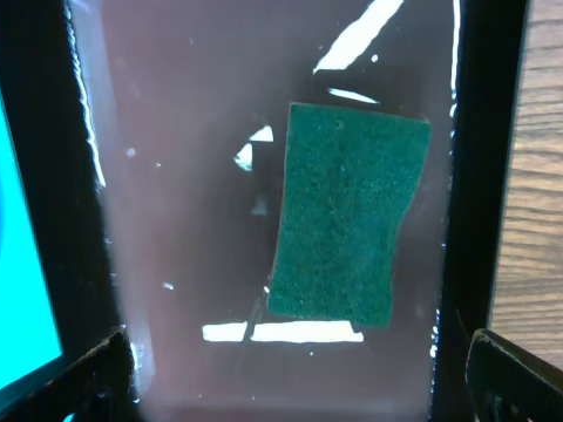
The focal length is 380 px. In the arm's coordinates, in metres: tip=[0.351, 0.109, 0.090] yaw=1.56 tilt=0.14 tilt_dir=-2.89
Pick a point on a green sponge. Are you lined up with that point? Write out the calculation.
Green sponge: pixel (354, 150)
Spot straight below the gripper: (304, 243)
Offset right in the image ≈ 0.019 m
Offset up in the image ≈ 0.040 m
Image right, in the arm's axes = (cos(yaw), sin(yaw)) = (cos(1.56), sin(1.56)) = (0.011, 1.000)
Image up, in the arm's axes = (-sin(yaw), cos(yaw)) = (-1.000, 0.011)
Move = offset right × image right + offset up × image up = 0.019 × (0.011, 1.000) + 0.040 × (-1.000, 0.011) = (-0.040, 0.019) m
Target = tip + move = (0.351, 0.109) + (-0.040, 0.019) = (0.311, 0.128) m
Distance to move = √((-0.040)² + 0.019²) = 0.044 m
Lined up (within 0.02 m)? 0.044 ≥ 0.02, so no
